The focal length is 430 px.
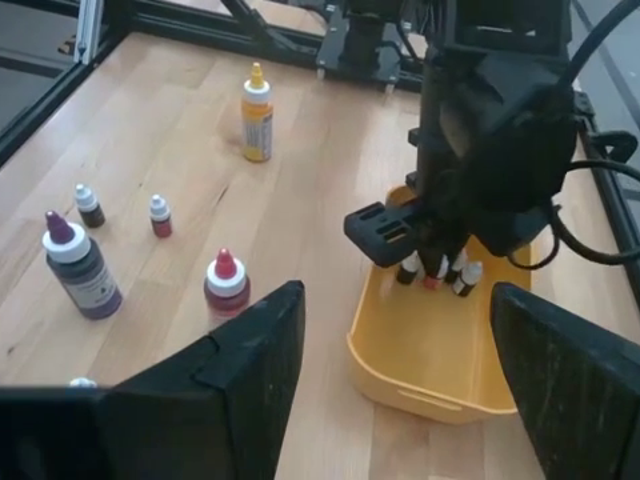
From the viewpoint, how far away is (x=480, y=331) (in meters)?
0.41

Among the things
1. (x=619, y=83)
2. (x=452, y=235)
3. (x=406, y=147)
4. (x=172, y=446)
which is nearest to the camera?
(x=172, y=446)

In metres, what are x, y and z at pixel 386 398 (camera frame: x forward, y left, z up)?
(0.345, -0.054, -0.127)

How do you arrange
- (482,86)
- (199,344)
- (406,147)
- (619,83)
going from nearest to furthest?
(199,344) → (482,86) → (406,147) → (619,83)

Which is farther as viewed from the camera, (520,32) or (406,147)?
(406,147)

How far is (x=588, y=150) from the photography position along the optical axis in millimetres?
621

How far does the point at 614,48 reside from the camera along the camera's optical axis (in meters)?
2.91

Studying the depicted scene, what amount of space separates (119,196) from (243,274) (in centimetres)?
23.0

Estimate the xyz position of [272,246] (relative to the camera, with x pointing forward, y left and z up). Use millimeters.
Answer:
(455, 48, -6)

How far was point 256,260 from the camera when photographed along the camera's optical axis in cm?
44.1

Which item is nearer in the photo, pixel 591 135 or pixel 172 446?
pixel 172 446

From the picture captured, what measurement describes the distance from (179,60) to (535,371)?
0.68 metres

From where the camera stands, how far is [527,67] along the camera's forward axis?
228 mm

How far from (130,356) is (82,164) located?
0.801ft

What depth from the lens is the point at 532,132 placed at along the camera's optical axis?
0.21m

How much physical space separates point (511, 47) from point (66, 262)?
1.089 ft

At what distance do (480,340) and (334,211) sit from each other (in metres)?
0.21

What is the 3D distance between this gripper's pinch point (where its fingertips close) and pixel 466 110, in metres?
0.18

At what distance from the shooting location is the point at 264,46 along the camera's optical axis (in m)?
0.66

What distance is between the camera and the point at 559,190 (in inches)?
9.39

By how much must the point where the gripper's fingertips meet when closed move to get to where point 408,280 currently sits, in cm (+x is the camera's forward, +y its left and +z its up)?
(32.8, -7.2, -2.4)

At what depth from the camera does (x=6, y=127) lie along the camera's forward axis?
1.669ft

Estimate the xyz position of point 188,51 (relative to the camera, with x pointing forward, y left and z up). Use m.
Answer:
(0.660, 0.196, 0.284)

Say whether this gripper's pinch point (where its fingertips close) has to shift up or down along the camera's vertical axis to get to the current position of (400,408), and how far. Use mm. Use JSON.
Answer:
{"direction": "down", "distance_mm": 122}

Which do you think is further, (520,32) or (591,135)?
(591,135)

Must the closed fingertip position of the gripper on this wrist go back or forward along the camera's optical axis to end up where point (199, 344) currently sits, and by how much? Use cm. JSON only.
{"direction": "back", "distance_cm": 3.5}

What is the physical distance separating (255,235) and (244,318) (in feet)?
1.25
